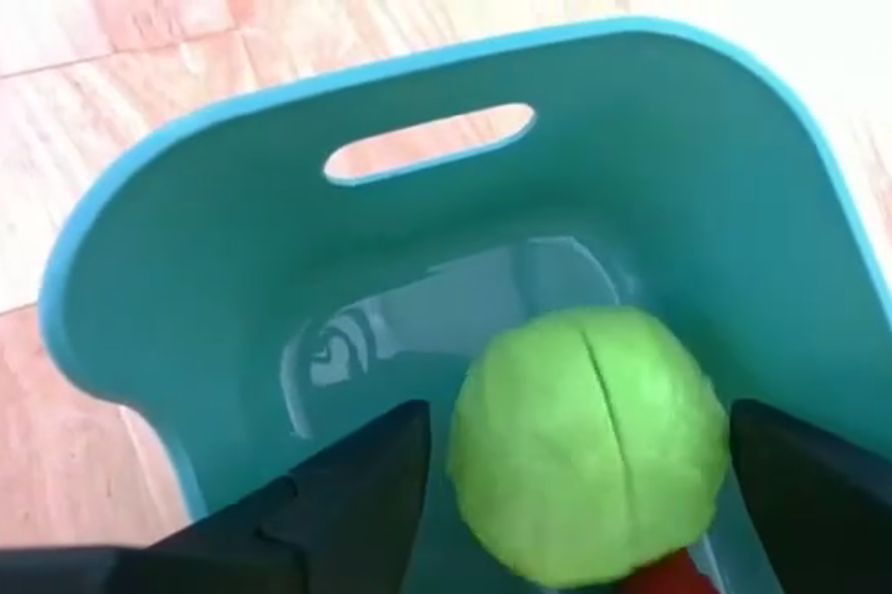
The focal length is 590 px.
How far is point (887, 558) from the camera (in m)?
0.07
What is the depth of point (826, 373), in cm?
9.7
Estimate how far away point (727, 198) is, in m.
0.10
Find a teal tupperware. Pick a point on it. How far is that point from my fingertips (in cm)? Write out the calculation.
Where the fingertips would meet: at (586, 431), depth ≈ 11.0 cm
Teal tupperware: at (222, 270), depth ≈ 9.3 cm
Forward = object depth - fingertip depth = 9.3 - 11.0 = -1.7 cm
Right of the fingertips ≈ -6.0 cm
Down from the fingertips ≈ -2.9 cm
Distance = √(forward² + right² + down²) = √((-1.7)² + (-6.0)² + (-2.9)²) = 6.9 cm
